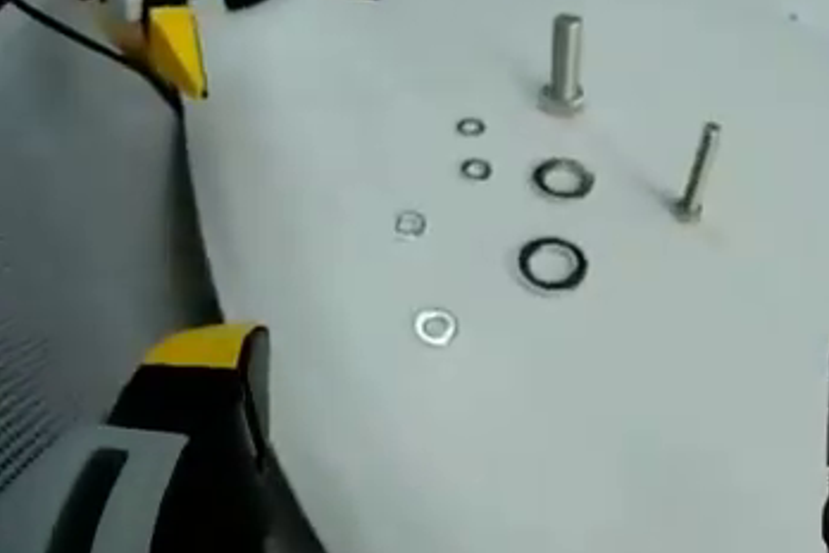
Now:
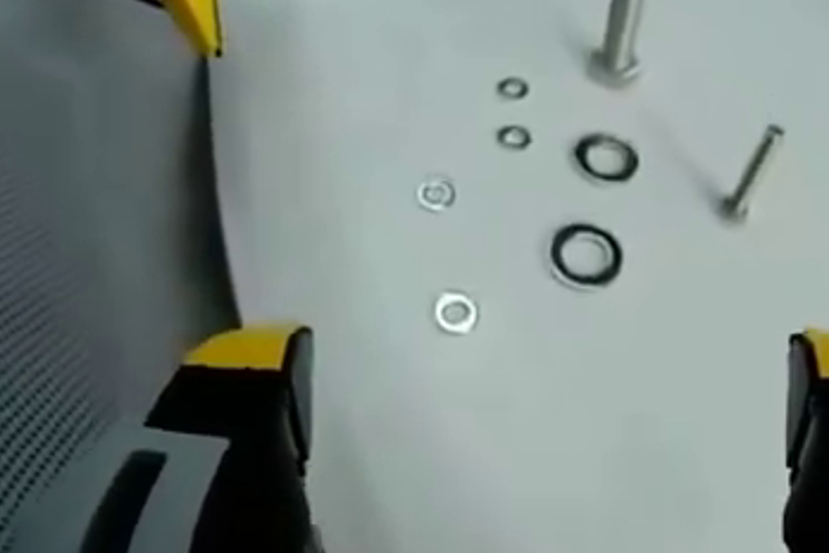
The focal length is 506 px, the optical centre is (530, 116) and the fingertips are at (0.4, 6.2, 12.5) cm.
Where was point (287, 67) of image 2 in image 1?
[260, 124]
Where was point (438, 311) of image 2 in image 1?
[418, 327]
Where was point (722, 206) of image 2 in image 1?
[676, 208]
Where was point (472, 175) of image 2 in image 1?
[440, 205]
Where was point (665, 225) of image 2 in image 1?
[624, 232]
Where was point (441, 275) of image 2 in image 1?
[419, 295]
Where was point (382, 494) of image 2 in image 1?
[374, 501]
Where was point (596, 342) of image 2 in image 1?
[568, 343]
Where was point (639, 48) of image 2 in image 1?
[583, 78]
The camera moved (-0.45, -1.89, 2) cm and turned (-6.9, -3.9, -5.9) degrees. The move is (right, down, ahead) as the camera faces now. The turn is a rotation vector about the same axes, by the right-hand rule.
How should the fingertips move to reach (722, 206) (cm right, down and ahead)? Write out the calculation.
Match in image 1: (676, 208)
Lens distortion: small
Without the rotation = (676, 208) rotated by (6.9, 3.9, 5.9) degrees = (704, 164)
Disparity in y = 164 - 206 = -42 px
Pixels from centre = 164 - 116 = 48 px
Depth = (focal length * move down - pixels from centre * move ahead) / disparity = (506 * (-1.89) - 48 * 2) / (-42) = (-956.34 - 96) / (-42) = -1052.34 / (-42) = 25.1 cm
Right of the camera ≈ 10.1 cm
Down from the camera ≈ 4.7 cm
From the fingertips = (right, down, depth) - fingertips = (10.1, 4.7, 25.1) - (0.4, 6.2, 12.5) = (9.7, -1.5, 12.6) cm
If I closed now, would that point be between the fingertips? no
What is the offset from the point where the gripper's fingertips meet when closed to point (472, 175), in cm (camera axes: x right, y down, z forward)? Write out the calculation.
Match in image 1: (440, 205)
Lens distortion: small
Without the rotation = (440, 205) rotated by (6.9, 3.9, 5.9) degrees = (471, 135)
Disparity in y = 135 - 175 = -40 px
Pixels from centre = 135 - 116 = 19 px
Depth = (focal length * move down - pixels from centre * move ahead) / disparity = (506 * (-1.89) - 19 * 2) / (-40) = (-956.34 - 38) / (-40) = -994.34 / (-40) = 24.9 cm
Right of the camera = (x - centre x) * depth / focal length = (472 - 530) * 24.9 / 506 = -2.9 cm
Down from the camera = (y - centre y) * depth / focal length = (175 - 116) * 24.9 / 506 = 2.9 cm
From the fingertips = (right, down, depth) - fingertips = (-2.9, 2.9, 24.9) - (0.4, 6.2, 12.5) = (-3.3, -3.3, 12.4) cm
If I closed now, would that point be between the fingertips? no
